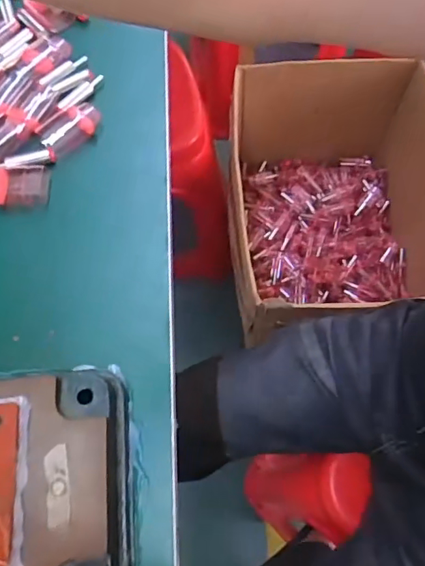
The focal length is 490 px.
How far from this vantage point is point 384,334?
0.557 meters

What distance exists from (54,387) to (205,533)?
80.0cm

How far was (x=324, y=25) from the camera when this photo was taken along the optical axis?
17.9cm

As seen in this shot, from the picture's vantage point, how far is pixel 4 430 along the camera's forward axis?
336 mm

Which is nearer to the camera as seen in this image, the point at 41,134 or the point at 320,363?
the point at 41,134

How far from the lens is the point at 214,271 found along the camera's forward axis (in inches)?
45.56

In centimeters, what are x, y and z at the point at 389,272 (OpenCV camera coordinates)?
(39.7, -2.4, 108.8)

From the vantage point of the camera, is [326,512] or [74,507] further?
[326,512]

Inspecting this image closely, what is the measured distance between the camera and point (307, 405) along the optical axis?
553 mm

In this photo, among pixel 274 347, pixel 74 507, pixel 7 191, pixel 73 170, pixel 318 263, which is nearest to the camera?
pixel 74 507

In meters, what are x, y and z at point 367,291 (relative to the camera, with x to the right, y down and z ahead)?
(0.344, 0.018, 1.077)

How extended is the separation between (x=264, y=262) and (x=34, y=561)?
852mm

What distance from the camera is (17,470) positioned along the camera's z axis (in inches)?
13.16

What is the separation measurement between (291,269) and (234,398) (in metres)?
0.581

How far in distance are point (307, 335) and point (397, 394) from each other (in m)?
0.118

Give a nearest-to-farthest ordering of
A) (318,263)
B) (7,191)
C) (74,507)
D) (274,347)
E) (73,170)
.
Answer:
1. (74,507)
2. (7,191)
3. (73,170)
4. (274,347)
5. (318,263)

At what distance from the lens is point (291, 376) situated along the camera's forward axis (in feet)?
1.816

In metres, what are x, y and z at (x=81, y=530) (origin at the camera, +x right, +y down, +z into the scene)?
(-0.083, 0.158, 0.325)

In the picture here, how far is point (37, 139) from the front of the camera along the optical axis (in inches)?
18.76

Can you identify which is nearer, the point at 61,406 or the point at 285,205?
the point at 61,406

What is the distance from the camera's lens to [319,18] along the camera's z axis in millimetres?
176

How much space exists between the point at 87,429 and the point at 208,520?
2.647 ft

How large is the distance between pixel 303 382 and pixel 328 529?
0.220 metres
